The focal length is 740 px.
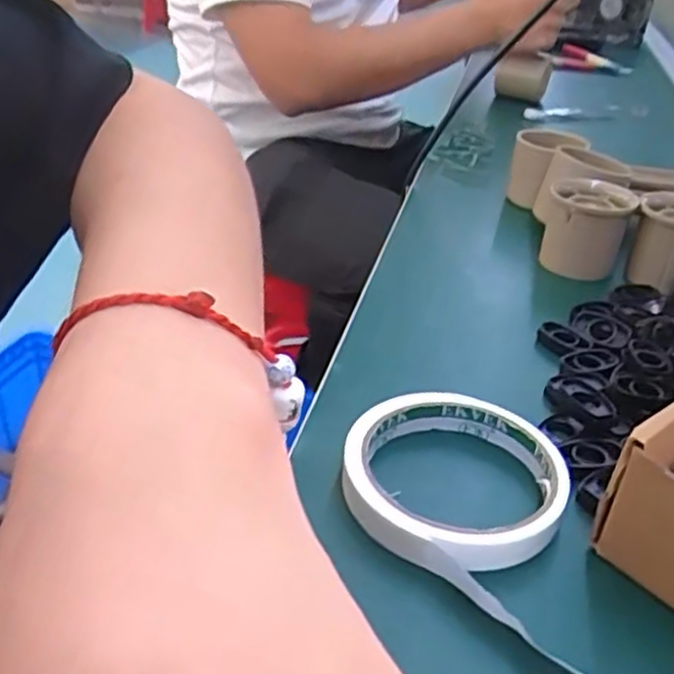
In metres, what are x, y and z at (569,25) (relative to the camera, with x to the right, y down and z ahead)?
(0.390, -0.520, 1.239)

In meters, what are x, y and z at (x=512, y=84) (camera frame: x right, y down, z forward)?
(0.211, -0.304, 0.892)

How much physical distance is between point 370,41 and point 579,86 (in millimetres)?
393

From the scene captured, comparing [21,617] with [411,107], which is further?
[411,107]

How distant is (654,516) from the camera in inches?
10.09

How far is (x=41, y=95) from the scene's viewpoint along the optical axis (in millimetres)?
251

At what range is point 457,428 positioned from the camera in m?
0.348

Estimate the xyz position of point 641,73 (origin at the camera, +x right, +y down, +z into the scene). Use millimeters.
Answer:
(432, -373, 1047)

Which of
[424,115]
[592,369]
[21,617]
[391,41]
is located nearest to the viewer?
[21,617]

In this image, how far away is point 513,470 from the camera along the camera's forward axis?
1.096ft

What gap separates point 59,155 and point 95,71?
3.5 centimetres

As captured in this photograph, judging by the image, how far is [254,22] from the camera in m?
0.778

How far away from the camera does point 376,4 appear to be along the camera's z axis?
3.111ft

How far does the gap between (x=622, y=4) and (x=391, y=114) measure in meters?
0.551

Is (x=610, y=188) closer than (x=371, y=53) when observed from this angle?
Yes

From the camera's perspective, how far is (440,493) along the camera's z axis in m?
0.333

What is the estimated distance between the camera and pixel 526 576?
281 mm

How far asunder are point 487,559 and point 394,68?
0.660 meters

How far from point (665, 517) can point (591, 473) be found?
64 millimetres

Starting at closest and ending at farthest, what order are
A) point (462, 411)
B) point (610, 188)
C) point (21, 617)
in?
point (21, 617)
point (462, 411)
point (610, 188)

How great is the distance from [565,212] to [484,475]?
0.219 meters

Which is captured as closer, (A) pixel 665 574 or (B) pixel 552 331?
(A) pixel 665 574

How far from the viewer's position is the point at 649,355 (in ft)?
1.271
